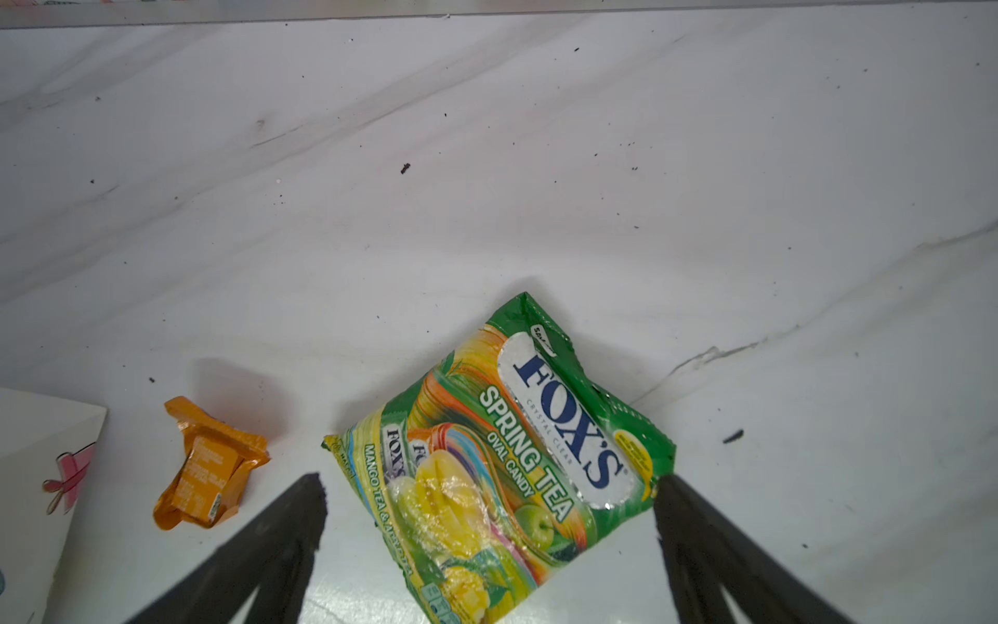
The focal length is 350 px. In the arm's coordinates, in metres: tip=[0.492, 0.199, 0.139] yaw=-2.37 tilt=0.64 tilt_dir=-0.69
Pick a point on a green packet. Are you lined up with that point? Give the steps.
Green packet: pixel (502, 459)
Spot straight below the gripper: (503, 433)
Gap right in the picture ≈ -0.001 m
Gap up in the picture ≈ -0.013 m
Picture right, in the arm's axes = (cos(yaw), sin(yaw)) = (cos(-2.37), sin(-2.37)) = (-0.717, -0.697)
Picture up, in the arm's axes = (-sin(yaw), cos(yaw)) = (0.697, -0.717)
Move = gap right × picture right + gap up × picture up = -0.001 × (-0.717, -0.697) + (-0.013) × (0.697, -0.717) = (-0.008, 0.010) m
New position = tip + move = (0.492, 0.199) + (-0.008, 0.010) = (0.484, 0.209) m
Length of the move = √((-0.008)² + 0.010²) = 0.013 m
Lined up (within 0.02 m)? 0.013 < 0.02, so yes
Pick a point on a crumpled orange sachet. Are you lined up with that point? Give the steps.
Crumpled orange sachet: pixel (208, 469)
Spot straight below the gripper: (503, 433)
Gap right in the picture ≈ -0.176 m
Gap up in the picture ≈ -0.026 m
Picture right, in the arm's axes = (cos(yaw), sin(yaw)) = (cos(-2.37), sin(-2.37)) = (-0.717, -0.697)
Picture up, in the arm's axes = (-sin(yaw), cos(yaw)) = (0.697, -0.717)
Move = gap right × picture right + gap up × picture up = -0.176 × (-0.717, -0.697) + (-0.026) × (0.697, -0.717) = (0.108, 0.141) m
New position = tip + move = (0.492, 0.199) + (0.108, 0.141) = (0.600, 0.340) m
Length of the move = √(0.108² + 0.141²) = 0.178 m
Lined up (within 0.02 m)? 0.178 ≥ 0.02, so no
